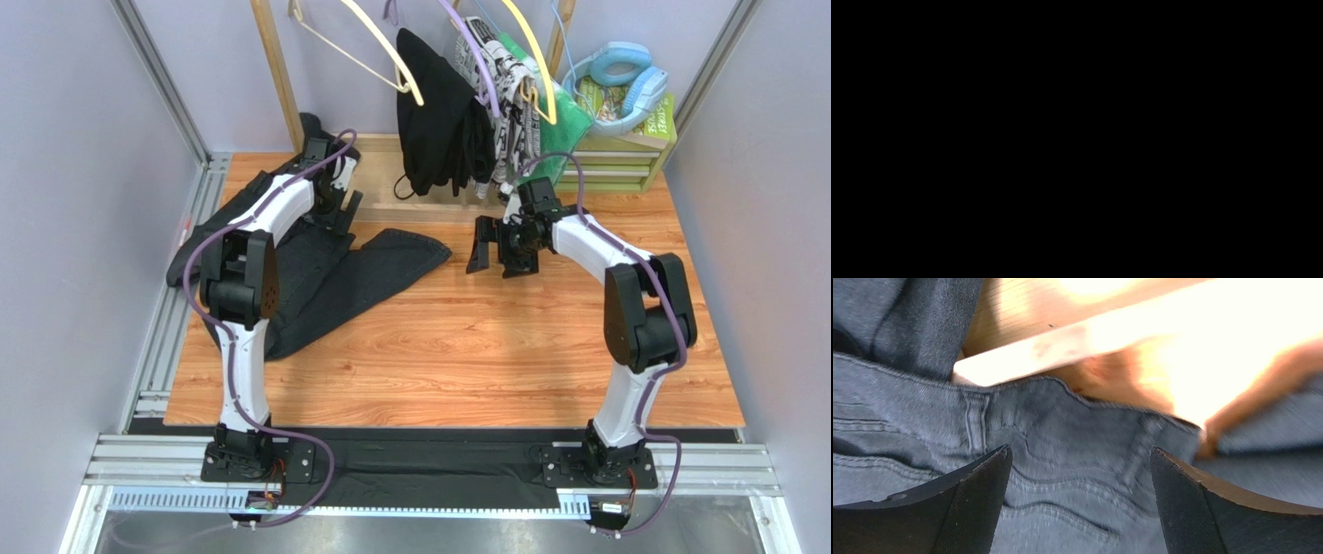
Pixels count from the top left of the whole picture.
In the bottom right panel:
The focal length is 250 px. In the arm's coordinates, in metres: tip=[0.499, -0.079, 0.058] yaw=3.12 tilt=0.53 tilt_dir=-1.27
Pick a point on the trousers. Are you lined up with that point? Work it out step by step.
Trousers: pixel (1062, 438)
Going straight down, the gripper lands at: (1088, 430)
Gap right in the image: about -0.018 m
Gap up in the image: about -0.006 m
Image right, in the arm's axes = (cos(yaw), sin(yaw)) = (cos(3.12), sin(3.12)) = (-1.000, 0.022)
Image up, in the arm's axes = (-sin(yaw), cos(yaw)) = (-0.022, -1.000)
Move = gap right * image right + gap up * image up = -0.018 * (-1.000, 0.022) + (-0.006) * (-0.022, -1.000) = (0.018, 0.006) m
Target = tip + move = (0.499, -0.079) + (0.018, 0.006) = (0.517, -0.073) m
Length of the move = sqrt(0.018^2 + 0.006^2) = 0.019 m
Lined up (within 0.02 m)? 0.019 < 0.02, so yes
